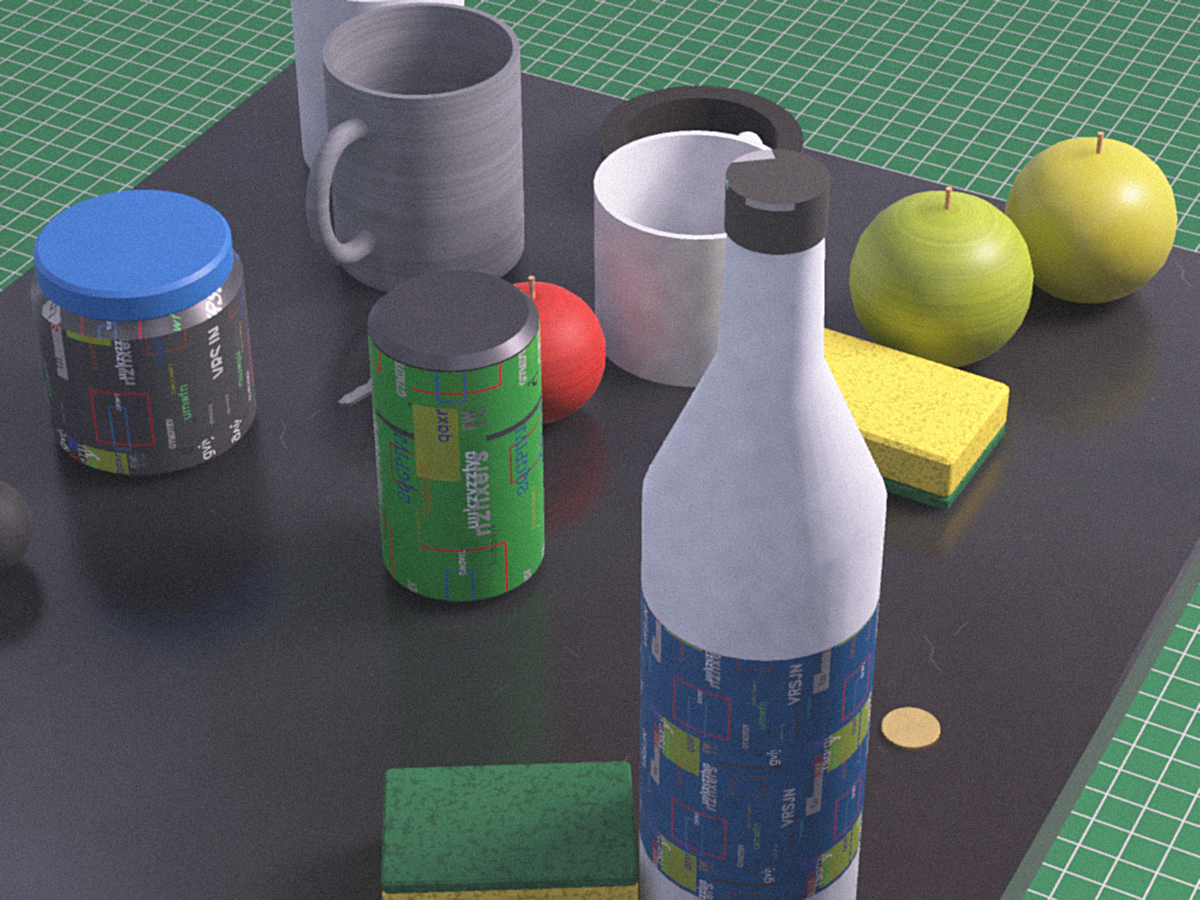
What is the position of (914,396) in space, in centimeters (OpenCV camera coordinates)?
(13.4, -2.3, 115.5)

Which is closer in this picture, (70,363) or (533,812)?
(533,812)

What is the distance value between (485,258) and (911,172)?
1715 millimetres

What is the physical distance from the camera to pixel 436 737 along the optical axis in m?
1.027

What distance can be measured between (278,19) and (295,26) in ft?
6.310

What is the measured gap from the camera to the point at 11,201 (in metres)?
2.879

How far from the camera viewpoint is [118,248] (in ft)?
3.683

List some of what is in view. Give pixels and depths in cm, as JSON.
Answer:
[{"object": "mug", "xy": [420, 149], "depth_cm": 121.6}, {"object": "coin", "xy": [910, 729], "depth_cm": 102.7}]

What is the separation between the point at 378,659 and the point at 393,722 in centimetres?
3.7

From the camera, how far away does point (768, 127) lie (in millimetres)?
1348

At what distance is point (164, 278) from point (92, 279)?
0.029m

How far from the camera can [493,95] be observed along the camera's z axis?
1.217m

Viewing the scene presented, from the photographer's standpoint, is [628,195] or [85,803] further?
[628,195]

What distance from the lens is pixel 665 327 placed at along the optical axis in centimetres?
119.0

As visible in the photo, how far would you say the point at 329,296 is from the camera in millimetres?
1264

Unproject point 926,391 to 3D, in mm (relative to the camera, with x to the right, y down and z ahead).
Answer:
(139, -25, 1158)

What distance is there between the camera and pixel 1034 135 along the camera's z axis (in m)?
2.981

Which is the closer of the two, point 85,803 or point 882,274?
point 85,803
